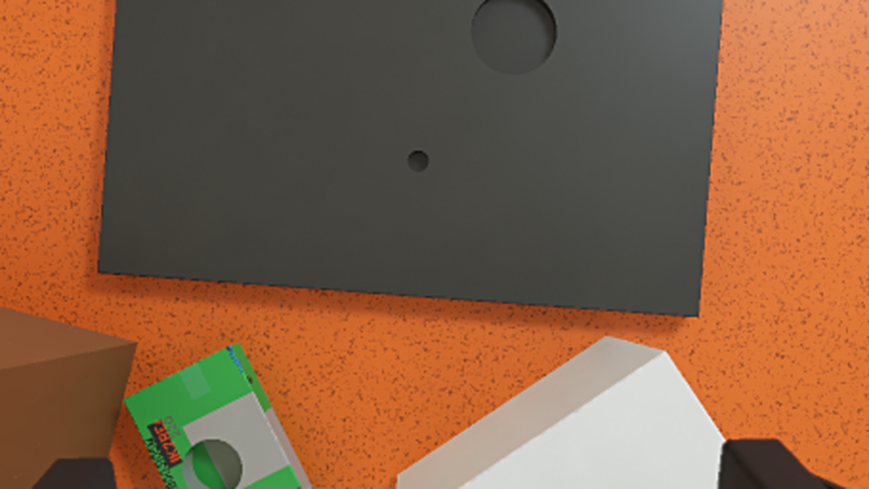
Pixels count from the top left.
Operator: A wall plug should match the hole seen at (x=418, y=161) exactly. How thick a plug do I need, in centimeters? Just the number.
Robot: 0.7
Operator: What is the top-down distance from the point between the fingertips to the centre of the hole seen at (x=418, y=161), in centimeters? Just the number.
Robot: 7.7
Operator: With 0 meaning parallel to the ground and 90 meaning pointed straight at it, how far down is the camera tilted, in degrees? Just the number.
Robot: 87
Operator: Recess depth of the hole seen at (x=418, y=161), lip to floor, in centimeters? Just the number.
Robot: 0.4
